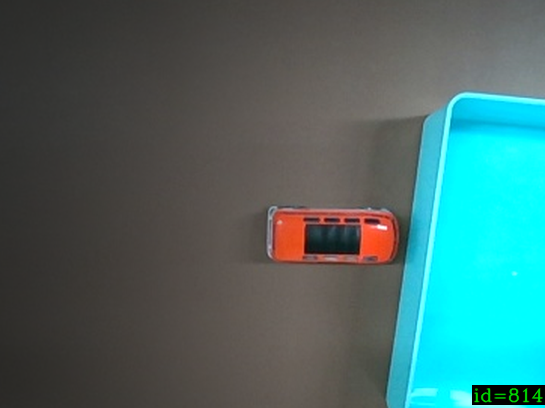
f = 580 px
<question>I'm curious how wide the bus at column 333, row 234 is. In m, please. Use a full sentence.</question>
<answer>The width across the bus at column 333, row 234 works out to 0.046 meters.</answer>
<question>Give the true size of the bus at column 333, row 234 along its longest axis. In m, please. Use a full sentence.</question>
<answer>Based on the photo, the length of the bus at column 333, row 234 is estimated at 0.118 meters.</answer>
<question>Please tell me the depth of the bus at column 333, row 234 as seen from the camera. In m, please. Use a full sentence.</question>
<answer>The bus at column 333, row 234 lies at roughly 0.519 meters from the camera.</answer>
